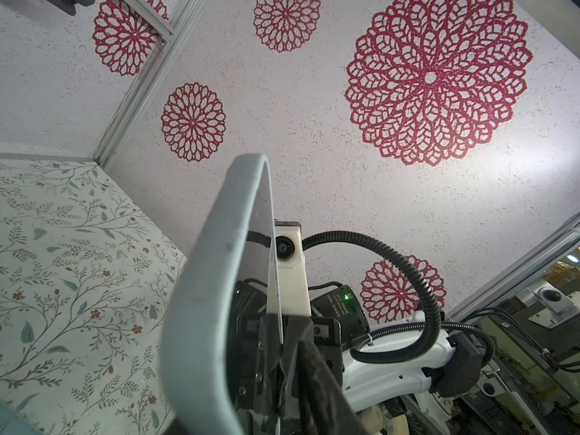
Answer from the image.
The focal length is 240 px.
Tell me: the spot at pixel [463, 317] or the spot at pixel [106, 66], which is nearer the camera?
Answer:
The spot at pixel [106, 66]
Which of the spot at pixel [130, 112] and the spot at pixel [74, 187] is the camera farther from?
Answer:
The spot at pixel [130, 112]
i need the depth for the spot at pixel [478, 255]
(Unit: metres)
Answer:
0.662m
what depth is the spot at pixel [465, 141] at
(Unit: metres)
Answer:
0.624m
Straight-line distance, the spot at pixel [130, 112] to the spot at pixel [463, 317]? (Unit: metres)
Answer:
1.061m
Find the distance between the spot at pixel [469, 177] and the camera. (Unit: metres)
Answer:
0.636m
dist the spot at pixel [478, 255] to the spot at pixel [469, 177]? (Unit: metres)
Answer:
0.185m
